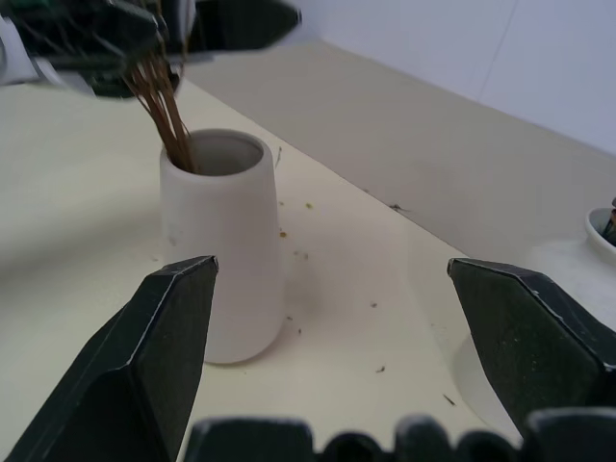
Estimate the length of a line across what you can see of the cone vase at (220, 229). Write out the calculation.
Actual size ≈ 14.9 cm
Endpoints: (212, 128), (232, 363)
Apparent size = √((232 − 212)² + (363 − 128)²) = 236 px
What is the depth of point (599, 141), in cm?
57.3
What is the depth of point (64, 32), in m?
0.132
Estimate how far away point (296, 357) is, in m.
0.267
